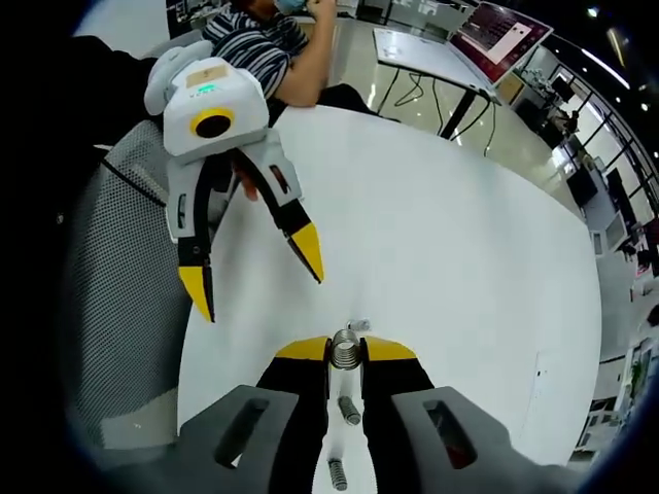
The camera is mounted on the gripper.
The range from the camera to the spot at pixel (x=482, y=340) is 24.7 centimeters.
The nearer to the camera, of the spot at pixel (x=196, y=289) and the spot at pixel (x=415, y=150), is the spot at pixel (x=196, y=289).
In the real scene, the spot at pixel (x=415, y=150) and the spot at pixel (x=409, y=107) are separated by 157.8 centimeters, point to point.
Between the spot at pixel (x=189, y=141) and the spot at pixel (x=409, y=107), the one more in the foreground is the spot at pixel (x=189, y=141).
The camera is separated from the spot at pixel (x=306, y=334) by 22.7 centimeters.
The segment joining the spot at pixel (x=189, y=141) and the spot at pixel (x=306, y=334) has a length of 21.5 centimeters.
Measured from the camera, the spot at pixel (x=402, y=84) is 170.4 centimeters away.
The vector from the spot at pixel (x=402, y=84) to the spot at pixel (x=482, y=340) has a length of 231.7 centimeters.
